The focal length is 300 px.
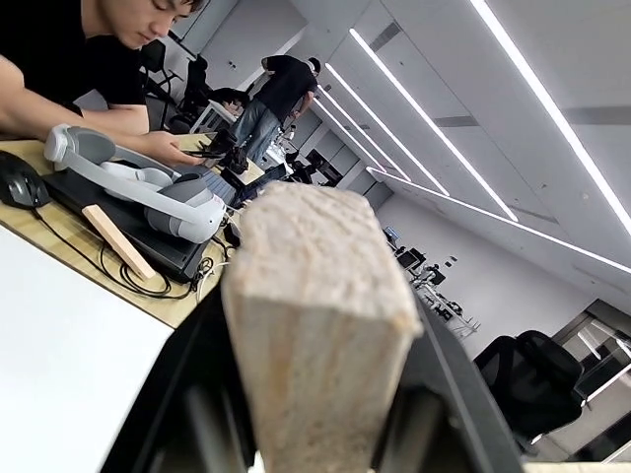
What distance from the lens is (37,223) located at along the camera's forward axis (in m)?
0.390

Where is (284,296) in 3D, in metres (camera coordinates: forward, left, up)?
(0.056, 0.006, -0.010)

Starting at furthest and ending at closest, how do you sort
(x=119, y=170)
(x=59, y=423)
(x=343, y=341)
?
1. (x=119, y=170)
2. (x=59, y=423)
3. (x=343, y=341)

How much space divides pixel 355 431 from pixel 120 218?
53.0cm

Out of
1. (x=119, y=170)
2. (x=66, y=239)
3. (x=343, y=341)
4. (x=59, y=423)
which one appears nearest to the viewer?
(x=343, y=341)

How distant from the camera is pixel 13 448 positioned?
0.680 ft

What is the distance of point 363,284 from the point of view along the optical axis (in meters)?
0.060

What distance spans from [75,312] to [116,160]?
0.388m

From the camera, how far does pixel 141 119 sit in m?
0.794

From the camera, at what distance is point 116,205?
49.7 centimetres

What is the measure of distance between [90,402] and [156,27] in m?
0.688

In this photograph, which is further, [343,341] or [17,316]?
[17,316]

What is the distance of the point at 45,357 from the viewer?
0.272 m

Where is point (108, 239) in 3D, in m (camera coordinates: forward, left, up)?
(0.426, 0.292, 0.006)

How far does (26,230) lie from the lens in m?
0.369

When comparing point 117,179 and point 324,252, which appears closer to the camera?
point 324,252

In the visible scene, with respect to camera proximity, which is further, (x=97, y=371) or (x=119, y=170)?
(x=119, y=170)

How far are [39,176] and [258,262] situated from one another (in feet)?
1.710

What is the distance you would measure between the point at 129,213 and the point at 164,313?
195 mm

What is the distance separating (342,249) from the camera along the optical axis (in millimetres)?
68

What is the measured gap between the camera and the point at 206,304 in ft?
0.231

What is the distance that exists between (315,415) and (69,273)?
16.51 inches

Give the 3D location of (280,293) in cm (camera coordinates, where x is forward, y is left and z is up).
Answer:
(5.6, 0.6, -0.9)
